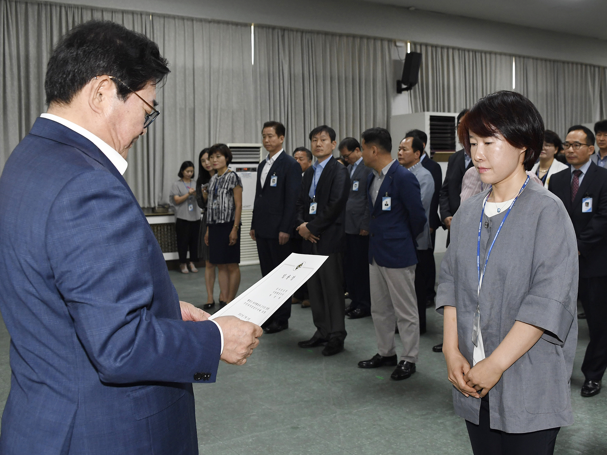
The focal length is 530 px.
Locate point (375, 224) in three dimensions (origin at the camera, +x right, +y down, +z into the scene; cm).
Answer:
(46, -2, 347)

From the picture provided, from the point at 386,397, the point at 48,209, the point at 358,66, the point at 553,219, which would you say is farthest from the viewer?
the point at 358,66

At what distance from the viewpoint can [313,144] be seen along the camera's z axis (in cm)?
436

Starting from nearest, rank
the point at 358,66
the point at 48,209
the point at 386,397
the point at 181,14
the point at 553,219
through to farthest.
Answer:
the point at 48,209
the point at 553,219
the point at 386,397
the point at 181,14
the point at 358,66

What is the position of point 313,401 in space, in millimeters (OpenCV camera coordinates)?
(57, 989, 3033)

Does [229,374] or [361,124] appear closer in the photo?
[229,374]

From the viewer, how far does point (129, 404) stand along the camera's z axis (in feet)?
3.22

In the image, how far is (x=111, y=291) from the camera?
886mm

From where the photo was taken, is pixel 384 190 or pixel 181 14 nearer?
pixel 384 190

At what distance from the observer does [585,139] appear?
3.58m

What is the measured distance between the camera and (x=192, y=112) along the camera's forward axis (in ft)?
25.4

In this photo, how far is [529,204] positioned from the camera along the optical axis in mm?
1359

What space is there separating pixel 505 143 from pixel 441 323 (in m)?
3.53

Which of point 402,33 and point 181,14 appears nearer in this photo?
point 181,14

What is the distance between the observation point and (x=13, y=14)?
6.56 meters

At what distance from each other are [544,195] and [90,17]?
6948mm

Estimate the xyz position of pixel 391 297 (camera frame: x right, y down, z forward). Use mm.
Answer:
(558, 448, 3404)

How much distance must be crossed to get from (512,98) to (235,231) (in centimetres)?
368

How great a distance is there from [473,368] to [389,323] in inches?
83.9

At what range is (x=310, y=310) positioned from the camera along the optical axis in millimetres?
5296

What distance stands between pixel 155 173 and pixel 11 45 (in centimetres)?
233

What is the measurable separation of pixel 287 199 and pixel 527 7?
22.6 ft

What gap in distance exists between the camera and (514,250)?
4.41ft
